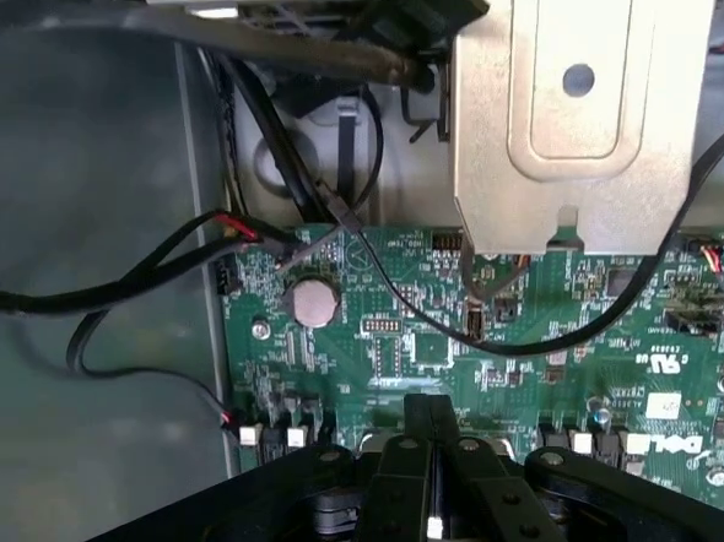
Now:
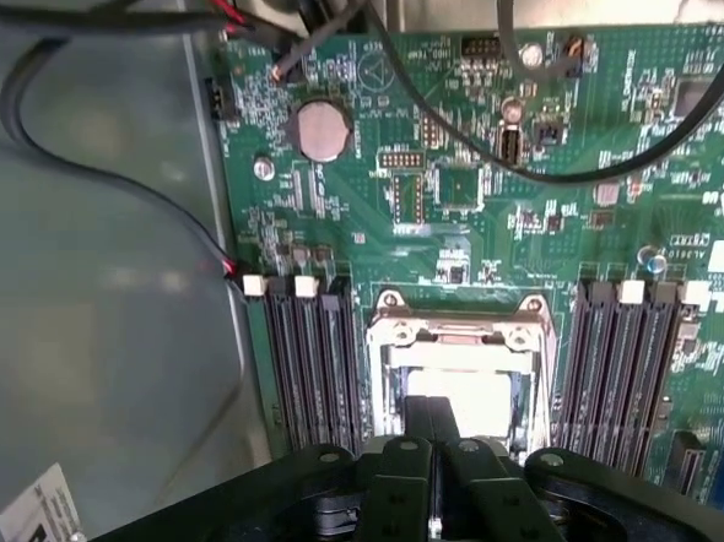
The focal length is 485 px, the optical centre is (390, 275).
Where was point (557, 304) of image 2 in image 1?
[520, 446]
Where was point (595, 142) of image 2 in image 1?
[545, 314]
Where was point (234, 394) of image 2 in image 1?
hidden
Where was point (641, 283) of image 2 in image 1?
[589, 436]
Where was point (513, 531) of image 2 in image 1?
on the gripper
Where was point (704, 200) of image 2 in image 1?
[637, 360]
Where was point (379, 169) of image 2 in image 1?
[363, 332]
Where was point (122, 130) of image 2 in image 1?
[147, 326]
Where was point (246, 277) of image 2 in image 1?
[242, 429]
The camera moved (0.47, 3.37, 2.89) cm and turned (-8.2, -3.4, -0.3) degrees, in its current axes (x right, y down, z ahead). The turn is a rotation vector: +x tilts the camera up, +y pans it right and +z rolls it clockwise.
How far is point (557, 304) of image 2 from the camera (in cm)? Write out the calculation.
Same point in image 1: (520, 446)
Lens distortion: small
Without the rotation = (520, 446) rotated by (8.2, 3.4, 0.3) degrees = (545, 374)
Shift in y = 374 - 304 = 70 px
Pixels from centre = 374 - 275 = 99 px
Depth = (focal length · move down - pixels from centre · move ahead) / shift = (485 · 3.37 - 99 · 2.89) / 70 = (1634.45 - 286.11) / 70 = 1348.34 / 70 = 19.3 cm
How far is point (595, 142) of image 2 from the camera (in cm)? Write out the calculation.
Same point in image 1: (545, 314)
Lens distortion: small
Without the rotation = (545, 314) rotated by (8.2, 3.4, 0.3) degrees = (577, 245)
Shift in y = 245 - 142 = 103 px
Pixels from centre = 245 - 275 = -30 px
Depth = (focal length · move down - pixels from centre · move ahead) / shift = (485 · 3.37 - (-30) · 2.89) / 103 = (1634.45 - (-86.7)) / 103 = 1721.15 / 103 = 16.7 cm
